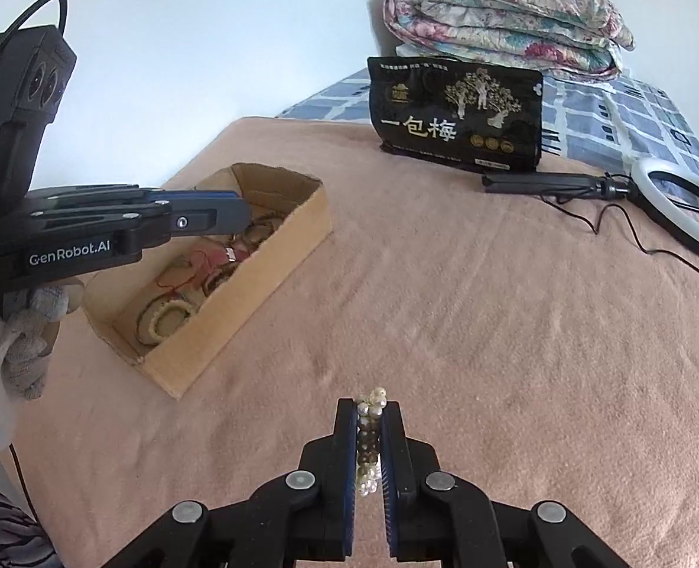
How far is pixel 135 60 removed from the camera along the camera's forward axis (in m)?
0.454

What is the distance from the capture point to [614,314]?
273mm

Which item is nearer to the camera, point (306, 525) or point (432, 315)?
point (306, 525)

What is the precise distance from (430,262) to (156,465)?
1.030 ft

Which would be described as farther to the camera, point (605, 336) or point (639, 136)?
point (639, 136)

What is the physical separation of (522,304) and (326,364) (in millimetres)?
180

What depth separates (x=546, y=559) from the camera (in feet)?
0.143

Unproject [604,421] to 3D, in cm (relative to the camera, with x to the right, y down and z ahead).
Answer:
(19.4, 10.0, 21.1)

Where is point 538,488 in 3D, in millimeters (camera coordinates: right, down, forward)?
(128, 136, 193)

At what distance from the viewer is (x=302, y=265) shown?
376 millimetres

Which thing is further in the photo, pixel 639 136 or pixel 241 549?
pixel 639 136

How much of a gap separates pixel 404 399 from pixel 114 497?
0.879 ft

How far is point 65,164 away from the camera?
16.53 inches

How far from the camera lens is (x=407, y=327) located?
0.302 m

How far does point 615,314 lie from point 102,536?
0.508 m

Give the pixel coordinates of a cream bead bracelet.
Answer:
[368, 436]

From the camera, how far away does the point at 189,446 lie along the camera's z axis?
256mm

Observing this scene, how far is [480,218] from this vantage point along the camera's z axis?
38.7 cm
